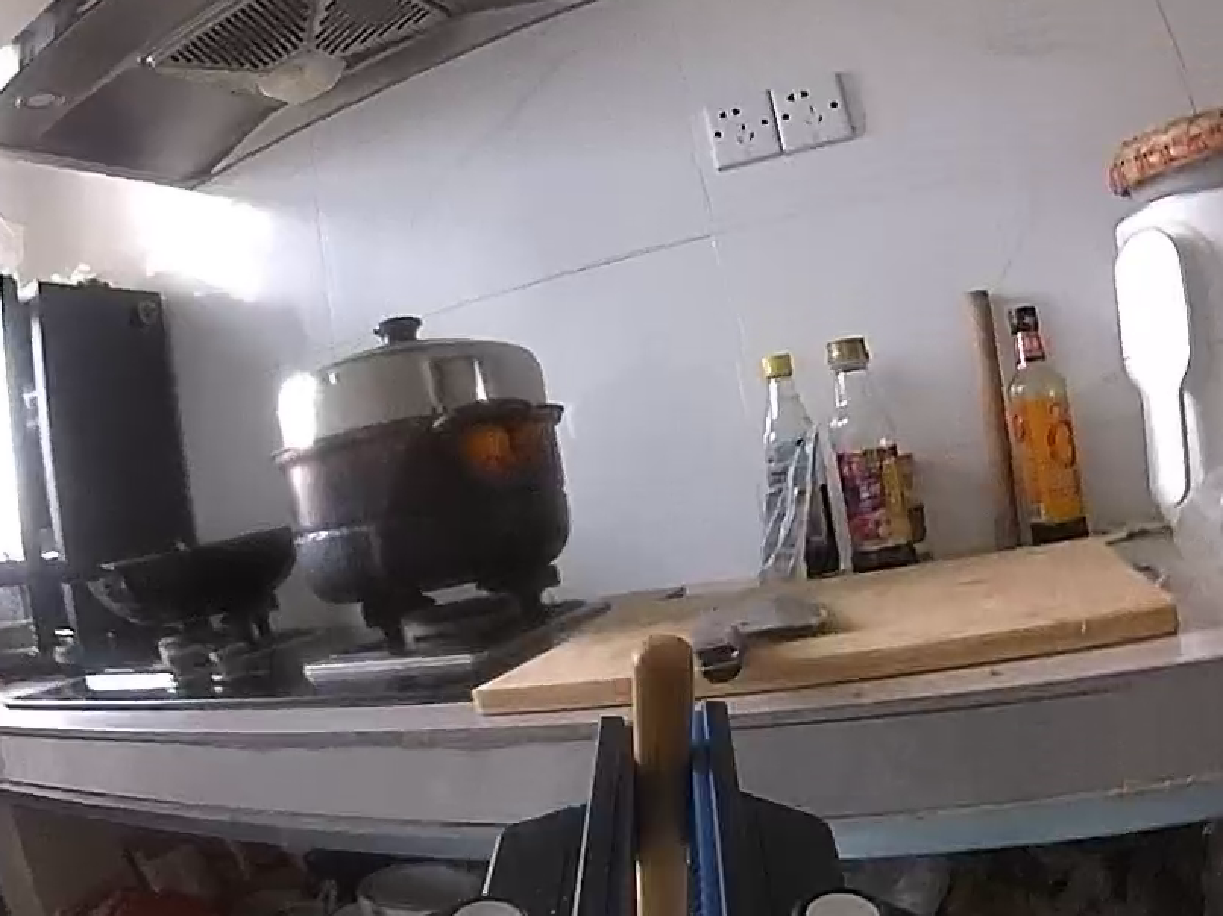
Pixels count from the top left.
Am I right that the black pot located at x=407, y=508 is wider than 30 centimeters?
No.
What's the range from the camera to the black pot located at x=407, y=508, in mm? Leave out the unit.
770
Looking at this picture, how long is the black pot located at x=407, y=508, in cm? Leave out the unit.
25.1
